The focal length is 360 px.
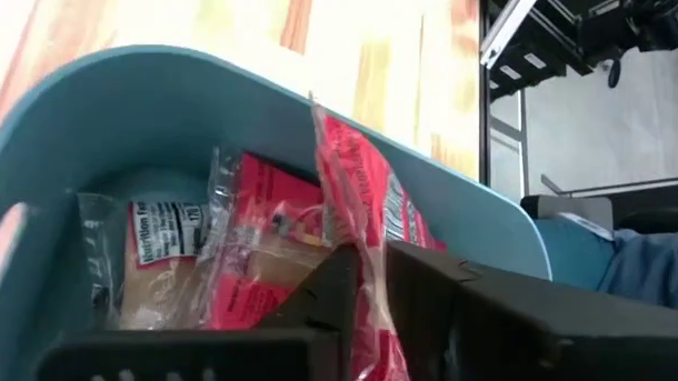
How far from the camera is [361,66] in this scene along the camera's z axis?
347 millimetres

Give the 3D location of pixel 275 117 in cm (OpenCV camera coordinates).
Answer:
(-2.7, -3.1, 15.5)

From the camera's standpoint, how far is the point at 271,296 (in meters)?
0.156

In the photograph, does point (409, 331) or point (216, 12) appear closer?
point (409, 331)

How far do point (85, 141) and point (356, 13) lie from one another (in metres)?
0.292

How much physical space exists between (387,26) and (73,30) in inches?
11.01

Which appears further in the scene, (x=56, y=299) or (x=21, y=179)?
(x=56, y=299)

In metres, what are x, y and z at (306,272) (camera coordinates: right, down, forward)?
(-0.015, 0.038, 0.166)

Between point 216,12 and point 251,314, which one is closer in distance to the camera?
point 251,314

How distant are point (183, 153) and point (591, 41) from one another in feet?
2.540

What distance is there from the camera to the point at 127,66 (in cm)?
11.6

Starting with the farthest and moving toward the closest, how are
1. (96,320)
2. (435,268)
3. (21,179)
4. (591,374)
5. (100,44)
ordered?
1. (100,44)
2. (96,320)
3. (21,179)
4. (435,268)
5. (591,374)

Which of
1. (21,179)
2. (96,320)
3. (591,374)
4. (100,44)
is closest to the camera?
(591,374)

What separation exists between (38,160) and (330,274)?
4.09 inches

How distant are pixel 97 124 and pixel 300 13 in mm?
228

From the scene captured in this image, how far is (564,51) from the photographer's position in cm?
65.8

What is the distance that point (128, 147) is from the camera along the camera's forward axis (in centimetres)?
16.2

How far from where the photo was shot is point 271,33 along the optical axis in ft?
0.959

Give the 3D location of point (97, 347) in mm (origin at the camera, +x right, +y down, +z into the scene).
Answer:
(-24, 16, 35)

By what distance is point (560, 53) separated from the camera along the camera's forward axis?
2.177 feet

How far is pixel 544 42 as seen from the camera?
641mm

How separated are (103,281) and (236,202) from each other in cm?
6.8

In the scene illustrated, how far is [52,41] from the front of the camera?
205 millimetres
